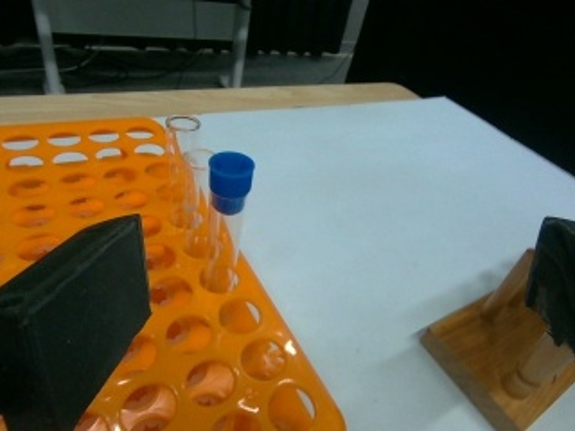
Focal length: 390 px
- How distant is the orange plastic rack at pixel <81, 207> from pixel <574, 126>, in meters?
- about 1.059 m
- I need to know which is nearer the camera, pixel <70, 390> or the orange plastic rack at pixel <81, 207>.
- pixel <70, 390>
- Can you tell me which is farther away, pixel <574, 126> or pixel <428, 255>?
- pixel <574, 126>
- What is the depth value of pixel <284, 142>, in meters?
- about 0.390 m
